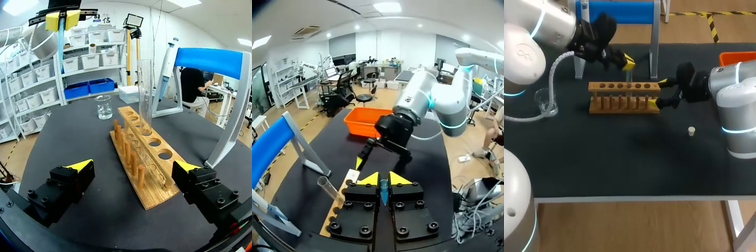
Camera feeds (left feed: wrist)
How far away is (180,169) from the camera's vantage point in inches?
3.31

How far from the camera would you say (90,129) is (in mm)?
378

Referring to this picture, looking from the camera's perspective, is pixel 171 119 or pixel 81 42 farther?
pixel 81 42

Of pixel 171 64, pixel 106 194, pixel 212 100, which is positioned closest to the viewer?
pixel 106 194

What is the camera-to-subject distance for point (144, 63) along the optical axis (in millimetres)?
130

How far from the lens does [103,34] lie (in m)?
1.311

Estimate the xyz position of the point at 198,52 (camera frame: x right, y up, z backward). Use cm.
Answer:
(19.0, 19.7, -20.1)

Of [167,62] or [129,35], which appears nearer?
[167,62]

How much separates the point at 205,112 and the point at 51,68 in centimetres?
274.2

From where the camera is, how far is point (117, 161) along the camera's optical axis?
0.253m

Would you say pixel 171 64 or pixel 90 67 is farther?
pixel 90 67

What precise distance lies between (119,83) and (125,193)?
235.3 centimetres

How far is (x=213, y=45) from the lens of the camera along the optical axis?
8.023 ft

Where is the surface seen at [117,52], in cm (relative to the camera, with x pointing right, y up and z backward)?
(-15.1, 116.8, -149.4)

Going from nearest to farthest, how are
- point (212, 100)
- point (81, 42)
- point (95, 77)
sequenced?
point (81, 42), point (95, 77), point (212, 100)

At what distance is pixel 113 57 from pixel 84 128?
1.596 meters

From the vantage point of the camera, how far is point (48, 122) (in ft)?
1.474

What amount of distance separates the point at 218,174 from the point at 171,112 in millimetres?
320

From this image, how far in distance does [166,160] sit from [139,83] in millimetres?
115

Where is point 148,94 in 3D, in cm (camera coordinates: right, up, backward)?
(3.4, 4.7, -15.7)

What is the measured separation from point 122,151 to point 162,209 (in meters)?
0.154

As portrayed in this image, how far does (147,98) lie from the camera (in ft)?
0.532

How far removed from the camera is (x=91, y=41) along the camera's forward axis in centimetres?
133.6
